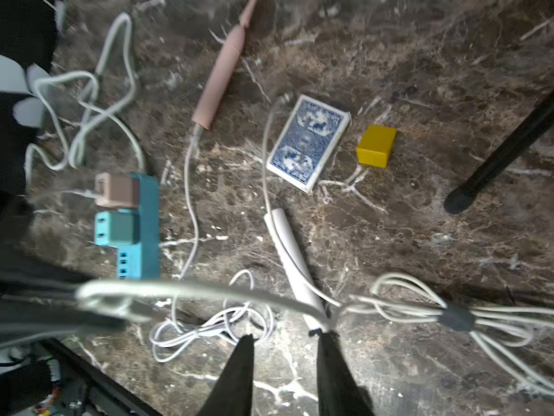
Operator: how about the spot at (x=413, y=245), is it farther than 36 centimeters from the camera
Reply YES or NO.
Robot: NO
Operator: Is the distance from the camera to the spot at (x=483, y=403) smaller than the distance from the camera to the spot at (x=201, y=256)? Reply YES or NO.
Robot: YES
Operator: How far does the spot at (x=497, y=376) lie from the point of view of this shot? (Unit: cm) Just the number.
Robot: 19.1
